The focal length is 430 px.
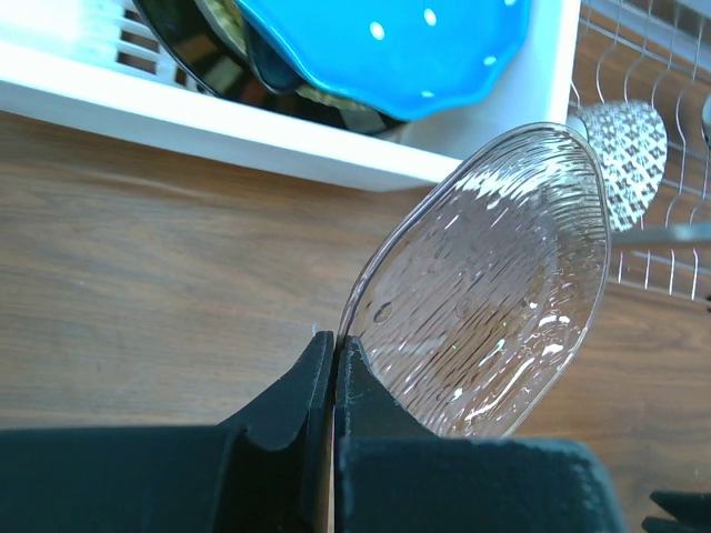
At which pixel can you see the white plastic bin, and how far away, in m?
[222,122], 0.171 m

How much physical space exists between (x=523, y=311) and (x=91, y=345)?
28.6cm

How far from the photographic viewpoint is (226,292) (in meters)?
0.33

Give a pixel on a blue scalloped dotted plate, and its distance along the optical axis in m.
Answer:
[389, 51], 0.222 m

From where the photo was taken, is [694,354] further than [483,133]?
Yes

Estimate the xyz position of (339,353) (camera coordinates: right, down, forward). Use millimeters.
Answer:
(-7, 24, 124)

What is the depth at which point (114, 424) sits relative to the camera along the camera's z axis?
12.08 inches

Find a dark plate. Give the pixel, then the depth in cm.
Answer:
(188,44), 22.8 cm

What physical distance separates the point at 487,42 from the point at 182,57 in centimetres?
16.8

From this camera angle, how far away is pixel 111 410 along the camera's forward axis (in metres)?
0.31

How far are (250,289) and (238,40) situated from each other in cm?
17.7

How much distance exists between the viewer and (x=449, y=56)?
0.780 ft

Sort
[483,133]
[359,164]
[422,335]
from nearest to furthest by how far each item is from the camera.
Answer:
[422,335]
[359,164]
[483,133]

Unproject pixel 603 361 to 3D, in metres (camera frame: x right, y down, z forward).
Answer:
(0.267, 0.101, 0.476)

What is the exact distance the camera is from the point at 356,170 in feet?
0.73

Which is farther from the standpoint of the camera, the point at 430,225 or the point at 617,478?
the point at 617,478

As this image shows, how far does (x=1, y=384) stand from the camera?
28.4 cm

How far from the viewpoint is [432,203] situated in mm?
152

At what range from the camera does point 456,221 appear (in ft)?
0.53

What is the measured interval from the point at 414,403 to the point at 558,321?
87 millimetres

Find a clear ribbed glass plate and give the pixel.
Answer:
(500, 289)
